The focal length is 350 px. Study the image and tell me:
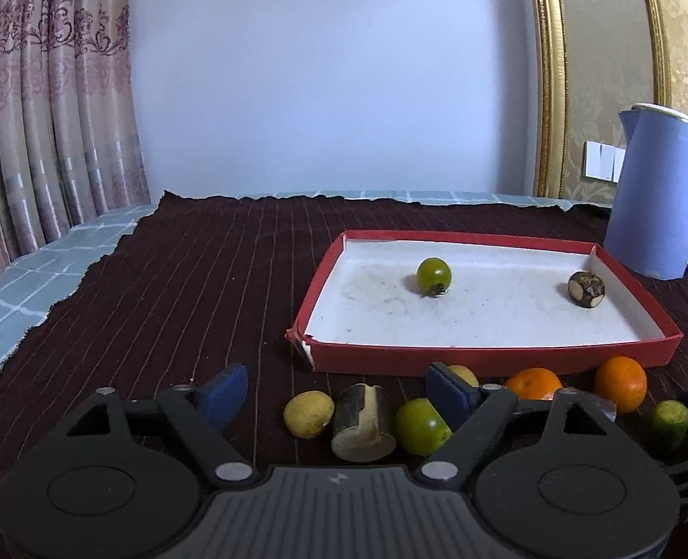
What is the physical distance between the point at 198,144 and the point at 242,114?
181mm

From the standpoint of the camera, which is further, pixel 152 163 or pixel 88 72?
pixel 152 163

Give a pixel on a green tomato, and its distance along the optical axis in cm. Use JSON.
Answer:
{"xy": [422, 426], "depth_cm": 16.9}

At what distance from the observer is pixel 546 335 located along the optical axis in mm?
259

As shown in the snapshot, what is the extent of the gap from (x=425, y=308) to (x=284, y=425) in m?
0.165

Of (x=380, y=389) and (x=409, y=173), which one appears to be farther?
(x=409, y=173)

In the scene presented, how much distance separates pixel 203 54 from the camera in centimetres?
83.0

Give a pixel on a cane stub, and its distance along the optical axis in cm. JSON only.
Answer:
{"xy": [362, 422], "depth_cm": 16.8}

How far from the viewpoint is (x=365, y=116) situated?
853 millimetres

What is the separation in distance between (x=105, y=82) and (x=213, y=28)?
421mm

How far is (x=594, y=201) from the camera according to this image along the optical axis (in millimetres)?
707

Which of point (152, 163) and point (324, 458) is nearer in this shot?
point (324, 458)

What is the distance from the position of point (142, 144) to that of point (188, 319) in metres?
1.020

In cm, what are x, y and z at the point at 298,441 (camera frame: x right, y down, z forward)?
(-2.7, 9.5, 19.0)

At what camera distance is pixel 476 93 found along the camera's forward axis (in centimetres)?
76.0

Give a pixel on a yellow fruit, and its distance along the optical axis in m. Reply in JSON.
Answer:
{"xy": [308, 414], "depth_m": 0.183}

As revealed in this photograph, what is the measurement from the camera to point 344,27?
2.439 feet

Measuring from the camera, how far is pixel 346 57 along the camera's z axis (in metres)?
0.785

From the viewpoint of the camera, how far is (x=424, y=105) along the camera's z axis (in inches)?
31.72

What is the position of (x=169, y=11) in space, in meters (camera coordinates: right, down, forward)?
(-0.547, -0.854, 0.766)
